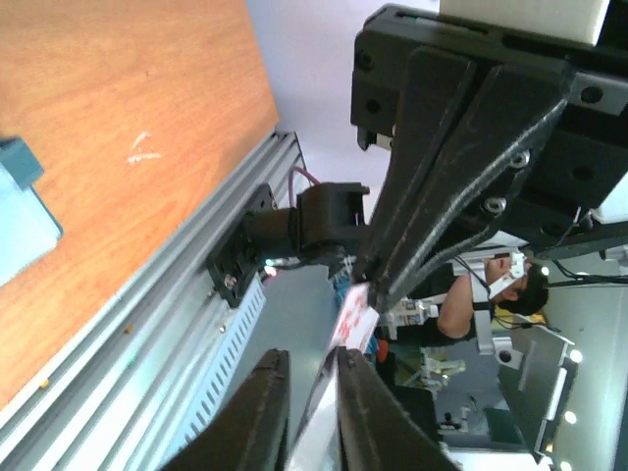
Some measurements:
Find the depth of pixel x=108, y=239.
Estimated at 278 mm.

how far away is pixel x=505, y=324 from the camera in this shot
I'd estimate 824 mm.

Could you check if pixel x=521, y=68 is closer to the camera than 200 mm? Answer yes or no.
yes

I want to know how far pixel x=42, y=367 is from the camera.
About 222 mm from the camera.

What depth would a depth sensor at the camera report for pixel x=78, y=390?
Pixel x=78, y=390 sits about 246 mm away.

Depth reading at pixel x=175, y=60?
Looks like 385 mm.

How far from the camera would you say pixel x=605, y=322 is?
Pixel x=605, y=322 sits about 3928 mm away.

